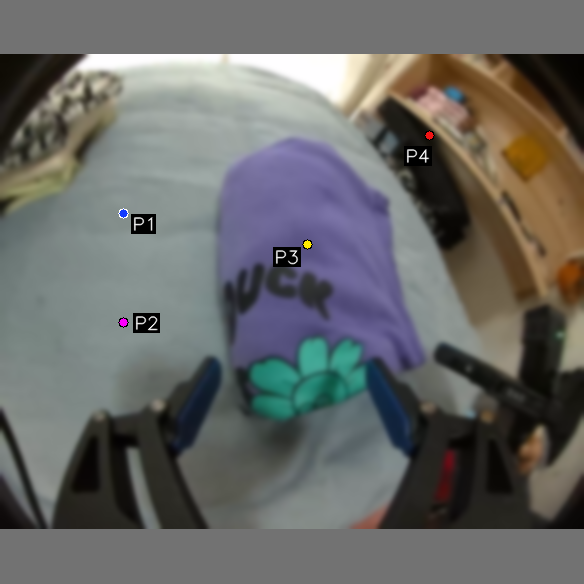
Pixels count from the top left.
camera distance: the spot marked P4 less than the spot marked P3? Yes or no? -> No
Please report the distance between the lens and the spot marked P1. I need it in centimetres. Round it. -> 19
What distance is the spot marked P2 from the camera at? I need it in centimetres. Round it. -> 16
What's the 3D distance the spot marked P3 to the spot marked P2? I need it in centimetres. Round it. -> 18
